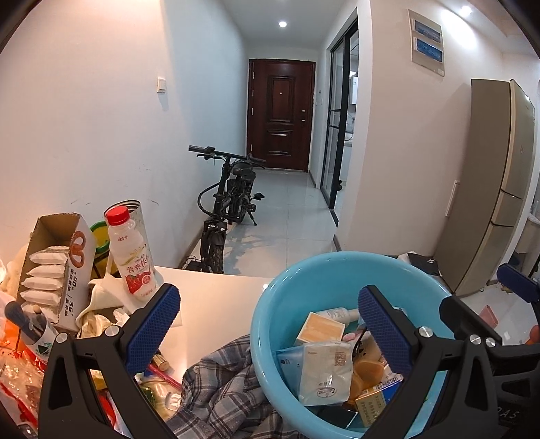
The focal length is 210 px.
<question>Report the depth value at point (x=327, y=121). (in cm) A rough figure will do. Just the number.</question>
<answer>268</answer>
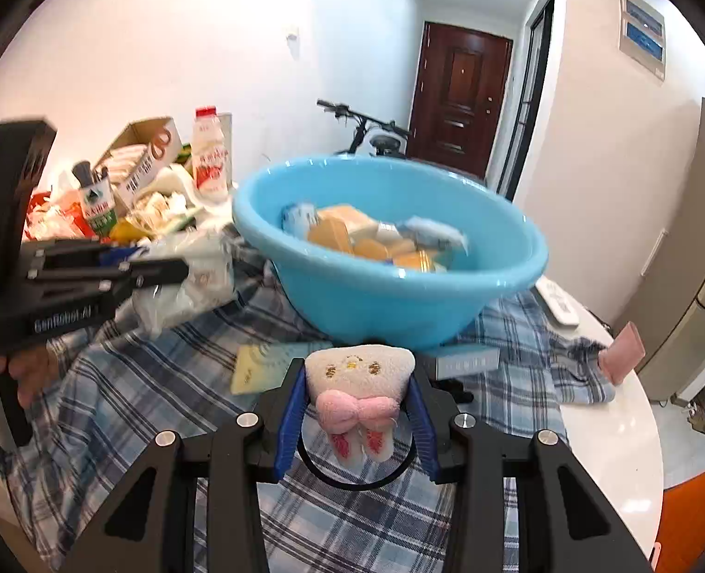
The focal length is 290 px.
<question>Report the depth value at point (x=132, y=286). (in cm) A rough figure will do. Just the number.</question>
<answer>13</answer>
